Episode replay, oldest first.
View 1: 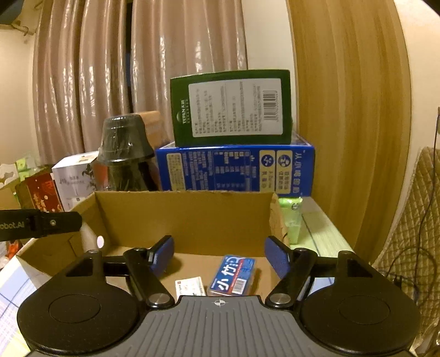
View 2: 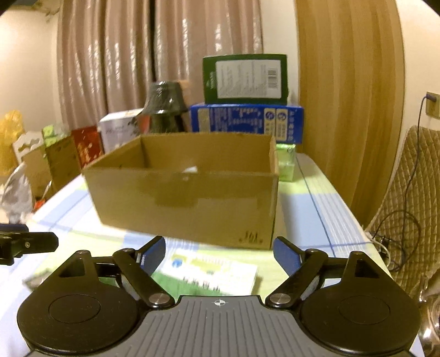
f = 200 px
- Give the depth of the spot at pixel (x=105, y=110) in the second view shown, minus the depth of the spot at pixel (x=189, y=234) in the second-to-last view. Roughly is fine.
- 1.06 meters
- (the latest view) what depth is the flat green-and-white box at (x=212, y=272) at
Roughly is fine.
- 0.25 meters
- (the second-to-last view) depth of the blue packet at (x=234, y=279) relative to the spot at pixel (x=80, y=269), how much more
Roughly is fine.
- 0.20 meters
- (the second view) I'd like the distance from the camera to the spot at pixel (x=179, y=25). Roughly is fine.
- 1.13 meters
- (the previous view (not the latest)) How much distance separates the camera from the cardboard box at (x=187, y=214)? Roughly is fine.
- 0.33 meters
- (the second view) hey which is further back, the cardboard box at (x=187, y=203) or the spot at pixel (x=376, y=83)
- The spot at pixel (x=376, y=83)
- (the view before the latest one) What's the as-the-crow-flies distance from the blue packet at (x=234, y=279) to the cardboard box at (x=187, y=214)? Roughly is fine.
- 0.13 meters
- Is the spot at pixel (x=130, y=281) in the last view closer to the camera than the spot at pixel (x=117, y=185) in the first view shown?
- Yes
